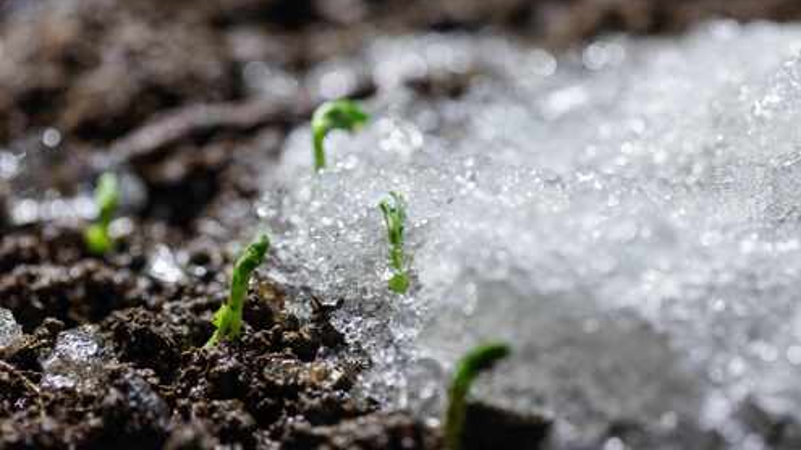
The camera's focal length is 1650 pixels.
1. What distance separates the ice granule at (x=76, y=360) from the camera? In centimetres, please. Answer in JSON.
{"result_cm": 37.0}
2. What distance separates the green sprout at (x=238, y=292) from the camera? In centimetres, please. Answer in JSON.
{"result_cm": 36.5}
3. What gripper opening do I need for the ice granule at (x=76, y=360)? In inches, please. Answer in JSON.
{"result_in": 0.5}
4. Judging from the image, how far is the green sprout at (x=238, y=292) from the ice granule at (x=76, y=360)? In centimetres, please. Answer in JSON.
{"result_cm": 4.0}
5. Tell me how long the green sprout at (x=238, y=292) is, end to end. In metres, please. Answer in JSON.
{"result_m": 0.026}
